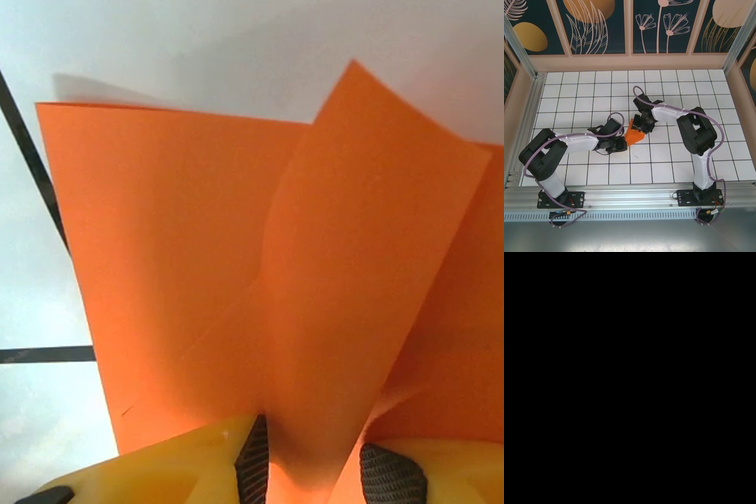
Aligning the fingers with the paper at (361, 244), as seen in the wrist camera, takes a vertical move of 4.3 cm up.
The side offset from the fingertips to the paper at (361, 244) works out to 0.3 cm to the right.
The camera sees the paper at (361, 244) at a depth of 7.0 cm.
